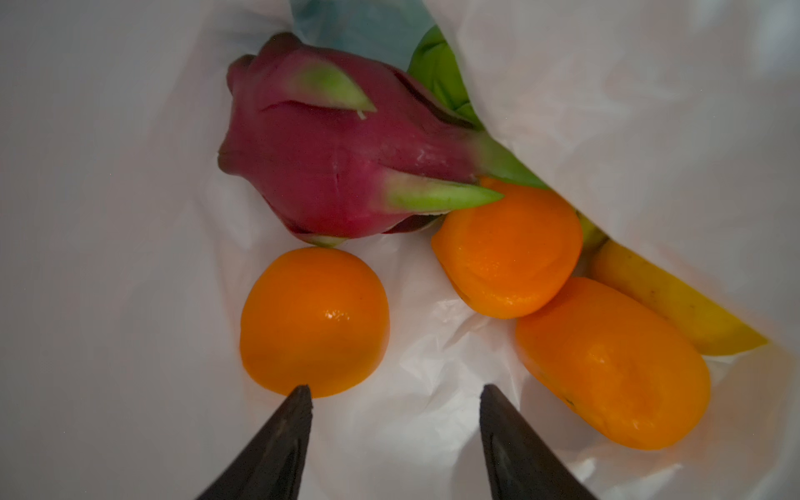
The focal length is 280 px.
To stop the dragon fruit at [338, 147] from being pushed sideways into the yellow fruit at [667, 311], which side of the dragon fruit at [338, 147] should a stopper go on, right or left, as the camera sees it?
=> right
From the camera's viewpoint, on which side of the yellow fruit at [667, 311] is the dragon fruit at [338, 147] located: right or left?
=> left
